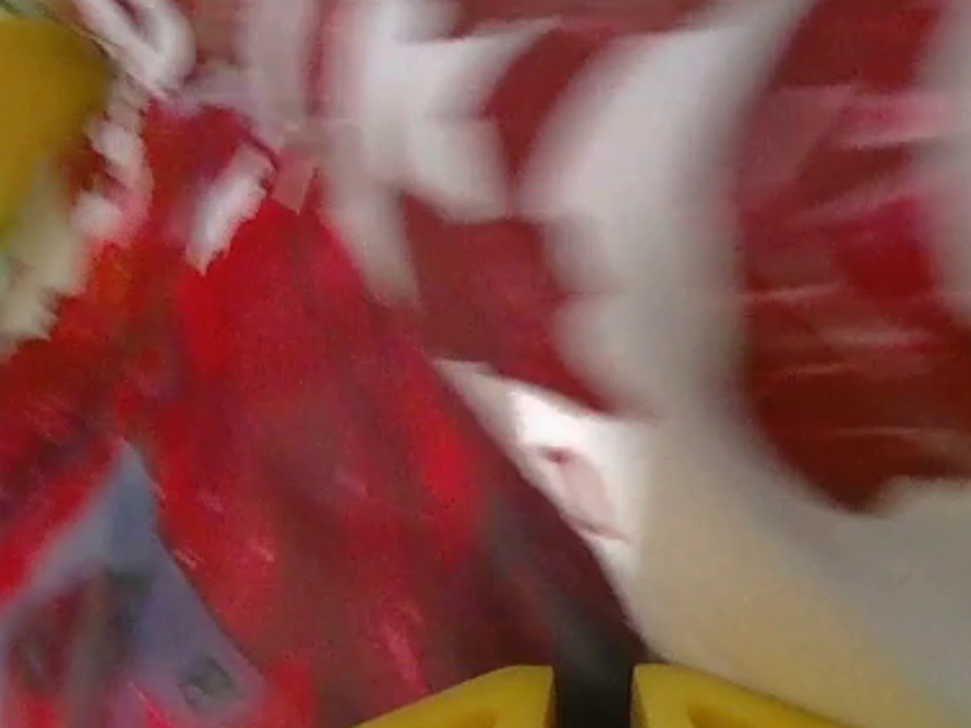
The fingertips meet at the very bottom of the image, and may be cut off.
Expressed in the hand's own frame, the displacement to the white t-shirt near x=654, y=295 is 0.4 cm right, 4.2 cm up and 0.0 cm back.
